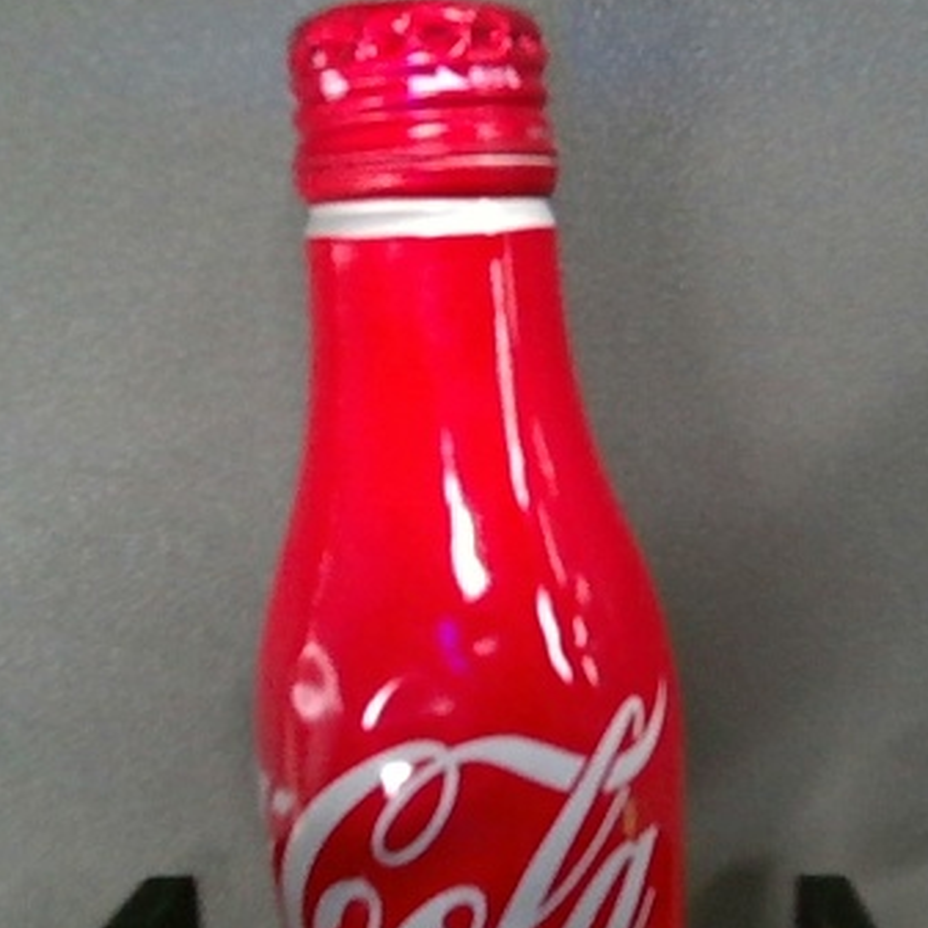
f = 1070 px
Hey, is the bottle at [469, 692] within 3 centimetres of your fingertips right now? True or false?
False
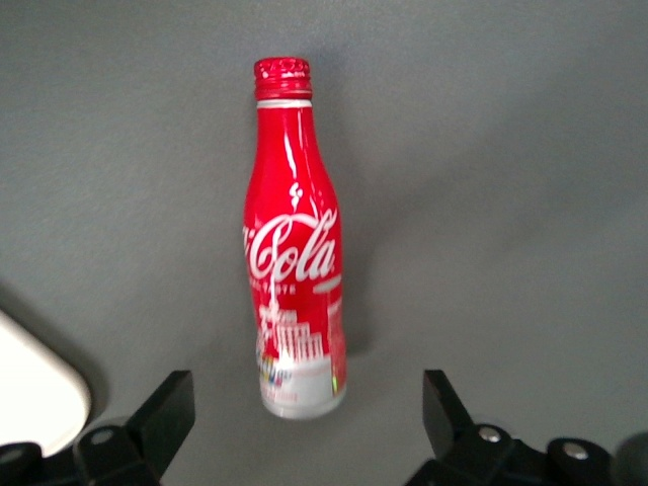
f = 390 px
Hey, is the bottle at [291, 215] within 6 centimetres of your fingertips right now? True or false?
False
